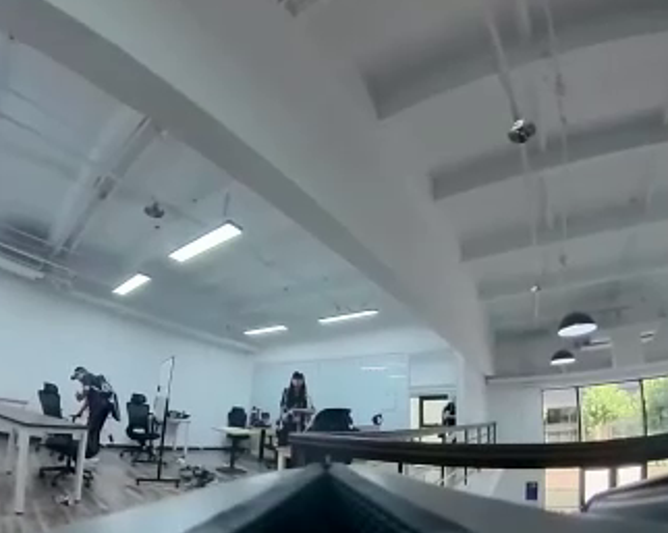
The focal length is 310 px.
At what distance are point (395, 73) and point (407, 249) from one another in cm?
151.7

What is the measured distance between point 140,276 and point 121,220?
85.7cm

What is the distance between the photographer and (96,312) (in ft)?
15.329

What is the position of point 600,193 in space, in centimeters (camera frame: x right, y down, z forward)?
(352.0, -105.9, 347.9)

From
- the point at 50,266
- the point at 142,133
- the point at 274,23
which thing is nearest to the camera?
the point at 274,23

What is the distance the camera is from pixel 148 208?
8.868 feet

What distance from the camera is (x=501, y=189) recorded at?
3.751 m

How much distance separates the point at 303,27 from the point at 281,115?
946mm

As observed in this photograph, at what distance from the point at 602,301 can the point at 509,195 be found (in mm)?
3657

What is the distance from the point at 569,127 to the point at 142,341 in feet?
23.508

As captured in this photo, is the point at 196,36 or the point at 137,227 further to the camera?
the point at 137,227

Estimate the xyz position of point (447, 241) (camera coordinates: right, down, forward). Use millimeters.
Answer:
(1531, -357, 4158)

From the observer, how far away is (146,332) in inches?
210.06

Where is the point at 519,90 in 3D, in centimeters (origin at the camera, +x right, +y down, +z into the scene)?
(168.8, -165.1, 251.4)

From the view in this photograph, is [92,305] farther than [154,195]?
Yes

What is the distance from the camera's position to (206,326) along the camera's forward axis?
228.01 inches

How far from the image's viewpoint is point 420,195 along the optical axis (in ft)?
11.084

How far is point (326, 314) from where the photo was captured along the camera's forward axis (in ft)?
20.000

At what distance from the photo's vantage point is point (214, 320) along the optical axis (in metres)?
5.874

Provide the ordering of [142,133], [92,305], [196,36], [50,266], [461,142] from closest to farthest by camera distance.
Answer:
[196,36], [142,133], [461,142], [50,266], [92,305]

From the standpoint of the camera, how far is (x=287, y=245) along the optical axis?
4.811 meters

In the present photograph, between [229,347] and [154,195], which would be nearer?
[154,195]

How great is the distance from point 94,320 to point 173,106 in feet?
17.245
